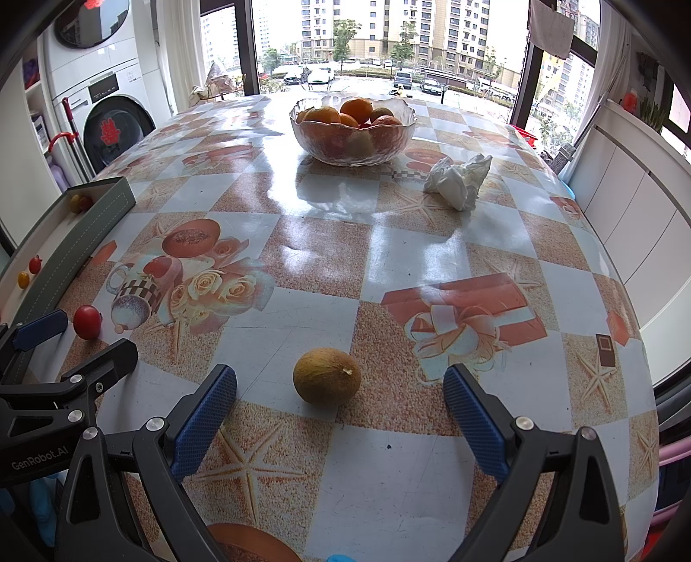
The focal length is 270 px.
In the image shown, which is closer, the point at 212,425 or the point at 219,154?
the point at 212,425

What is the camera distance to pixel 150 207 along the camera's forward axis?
0.20 metres

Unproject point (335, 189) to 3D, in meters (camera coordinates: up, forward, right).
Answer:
(0.086, 0.202, -0.003)

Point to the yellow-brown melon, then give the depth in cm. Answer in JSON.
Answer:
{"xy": [326, 376], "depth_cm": 9.6}

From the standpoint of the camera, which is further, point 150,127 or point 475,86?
point 475,86

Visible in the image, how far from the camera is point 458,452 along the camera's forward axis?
0.09m

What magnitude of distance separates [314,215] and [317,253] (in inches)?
1.50

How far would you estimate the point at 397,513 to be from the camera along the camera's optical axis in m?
0.08

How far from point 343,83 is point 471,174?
3.89 m

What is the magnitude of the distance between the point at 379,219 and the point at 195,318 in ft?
0.44

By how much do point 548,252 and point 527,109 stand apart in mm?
1683

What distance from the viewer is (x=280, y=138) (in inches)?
10.82

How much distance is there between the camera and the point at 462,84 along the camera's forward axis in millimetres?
2519

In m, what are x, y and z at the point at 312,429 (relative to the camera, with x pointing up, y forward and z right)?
(-0.056, 0.102, -0.011)

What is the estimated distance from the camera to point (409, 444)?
9.7 cm

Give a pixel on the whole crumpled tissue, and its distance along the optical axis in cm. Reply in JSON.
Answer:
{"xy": [458, 182], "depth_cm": 16.2}

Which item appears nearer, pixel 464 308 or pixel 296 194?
pixel 464 308

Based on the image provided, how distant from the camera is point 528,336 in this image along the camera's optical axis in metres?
0.12

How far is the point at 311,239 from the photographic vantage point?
168 mm
